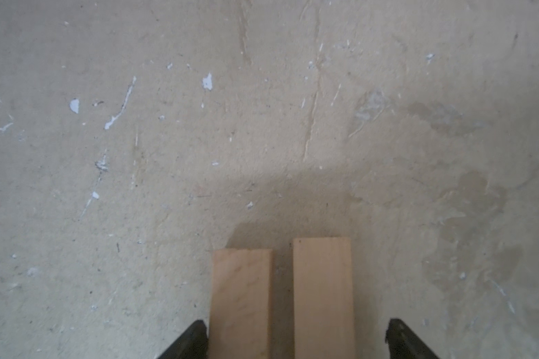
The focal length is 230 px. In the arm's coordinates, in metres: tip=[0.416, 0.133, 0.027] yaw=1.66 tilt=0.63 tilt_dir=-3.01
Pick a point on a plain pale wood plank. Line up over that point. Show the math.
Plain pale wood plank: pixel (325, 354)
Spot straight below the gripper: (293, 334)
Gap right in the picture ≈ 0.013 m
Gap up in the picture ≈ -0.006 m
Picture right, in the arm's axes = (cos(yaw), sin(yaw)) = (cos(1.66), sin(1.66)) = (-0.089, 0.996)
Picture up, in the arm's axes = (-sin(yaw), cos(yaw)) = (-0.996, -0.089)
Move = gap right × picture right + gap up × picture up = 0.013 × (-0.089, 0.996) + (-0.006) × (-0.996, -0.089) = (0.005, 0.013) m
New position = tip + move = (0.416, 0.133) + (0.005, 0.013) = (0.421, 0.146) m
Length of the move = √(0.005² + 0.013²) = 0.014 m
Lined up already (within 0.02 m)? 0.014 < 0.02, so yes
